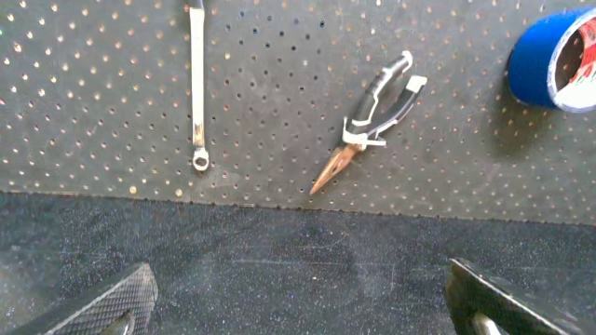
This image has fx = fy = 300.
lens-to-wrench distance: 30.5 cm.
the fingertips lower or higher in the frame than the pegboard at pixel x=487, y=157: Lower.
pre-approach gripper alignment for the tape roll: Right: 23.3 cm, then up: 3.3 cm.
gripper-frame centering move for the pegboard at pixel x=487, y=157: Right: 23.1 cm, then down: 7.5 cm.
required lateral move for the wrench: Left.
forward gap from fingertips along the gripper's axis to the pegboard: 26.9 cm.
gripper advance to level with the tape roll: 22.2 cm.
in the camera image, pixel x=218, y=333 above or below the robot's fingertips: Below.
